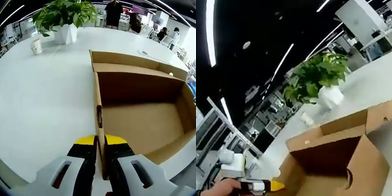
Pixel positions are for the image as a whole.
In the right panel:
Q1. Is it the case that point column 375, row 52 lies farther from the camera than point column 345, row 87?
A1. yes

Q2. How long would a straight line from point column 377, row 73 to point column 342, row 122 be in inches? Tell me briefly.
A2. It's about 17.4 inches.

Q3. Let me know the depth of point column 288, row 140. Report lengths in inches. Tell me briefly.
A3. It's 17.9 inches away.

